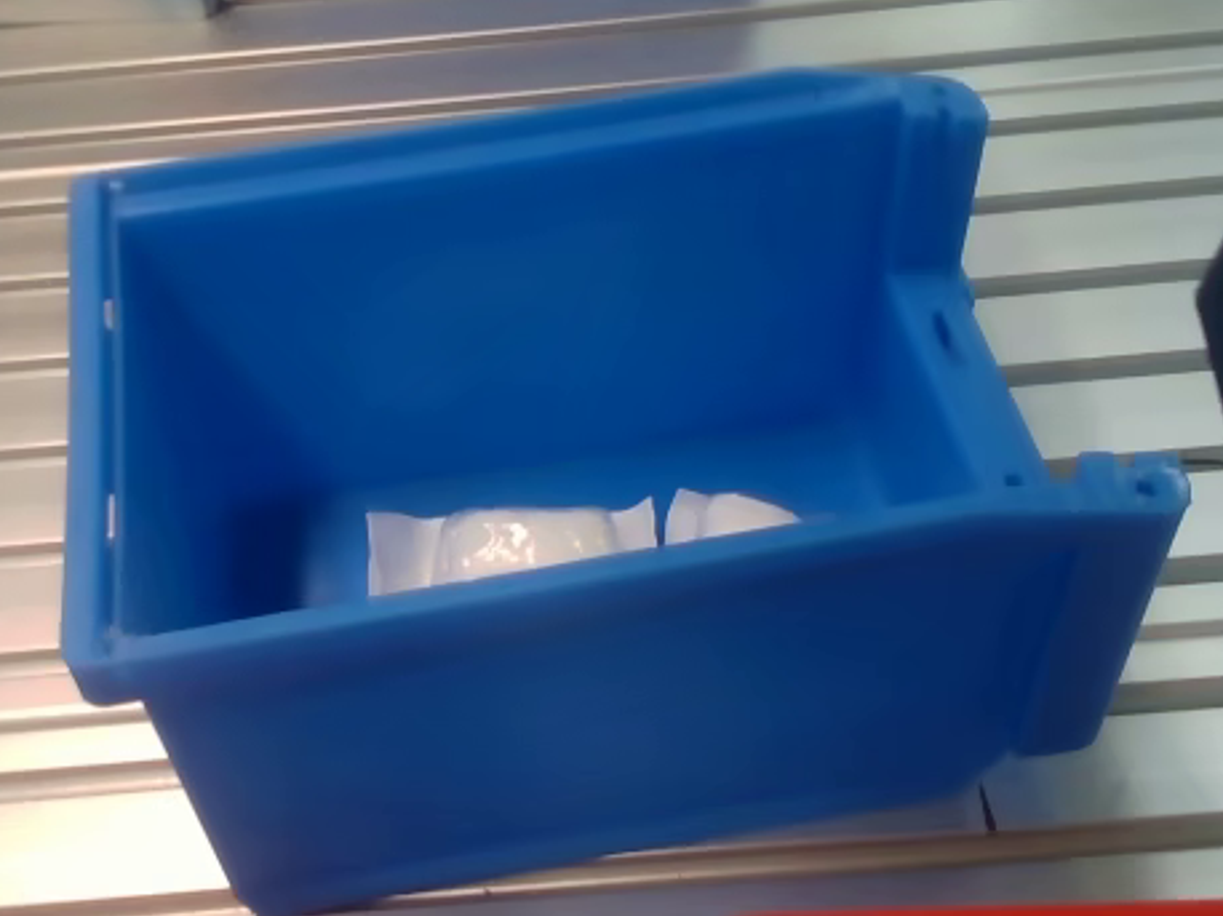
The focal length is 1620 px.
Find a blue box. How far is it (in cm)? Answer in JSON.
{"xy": [564, 714], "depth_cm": 36.0}
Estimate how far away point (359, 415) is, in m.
0.474
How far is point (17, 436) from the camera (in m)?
0.523
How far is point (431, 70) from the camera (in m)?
0.630
